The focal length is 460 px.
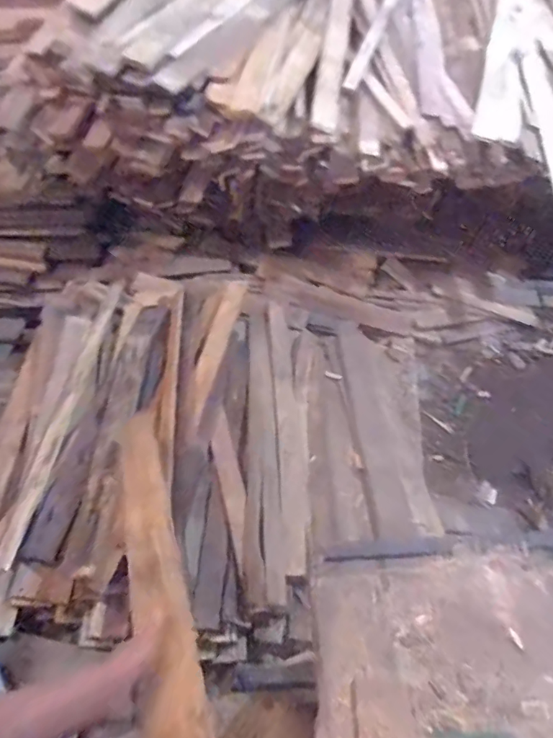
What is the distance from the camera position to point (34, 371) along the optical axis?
1.58 meters

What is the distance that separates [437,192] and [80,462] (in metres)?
1.69

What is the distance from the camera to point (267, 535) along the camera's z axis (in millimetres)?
1273

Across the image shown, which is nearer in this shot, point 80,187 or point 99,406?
point 99,406

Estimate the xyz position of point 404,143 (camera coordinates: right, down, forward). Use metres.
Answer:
(0.456, -0.803, 1.656)

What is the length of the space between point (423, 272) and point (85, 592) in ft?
6.14

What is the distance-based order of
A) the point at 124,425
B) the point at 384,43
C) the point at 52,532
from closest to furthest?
the point at 52,532, the point at 124,425, the point at 384,43

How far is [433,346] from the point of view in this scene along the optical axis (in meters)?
2.04

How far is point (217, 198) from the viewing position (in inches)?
71.96

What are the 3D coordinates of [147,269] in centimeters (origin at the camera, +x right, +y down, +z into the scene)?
(-54.5, -41.8, 195.7)

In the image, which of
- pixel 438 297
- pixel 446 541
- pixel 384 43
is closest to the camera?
pixel 446 541

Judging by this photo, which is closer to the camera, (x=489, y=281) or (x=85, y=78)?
(x=85, y=78)

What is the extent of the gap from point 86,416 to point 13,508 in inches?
12.53

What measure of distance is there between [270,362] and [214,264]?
2.029 feet

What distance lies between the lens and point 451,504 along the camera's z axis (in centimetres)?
161.0

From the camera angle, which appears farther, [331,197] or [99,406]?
[331,197]

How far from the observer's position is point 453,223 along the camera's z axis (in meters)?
2.04

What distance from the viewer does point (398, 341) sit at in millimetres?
1963

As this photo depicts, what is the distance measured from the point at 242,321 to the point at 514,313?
1.38 metres

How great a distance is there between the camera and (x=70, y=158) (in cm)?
174.0

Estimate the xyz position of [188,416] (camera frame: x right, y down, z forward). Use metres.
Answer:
(-0.277, 0.148, 1.456)

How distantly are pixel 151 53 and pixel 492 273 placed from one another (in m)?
1.72

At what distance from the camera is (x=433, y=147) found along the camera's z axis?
1.63 metres
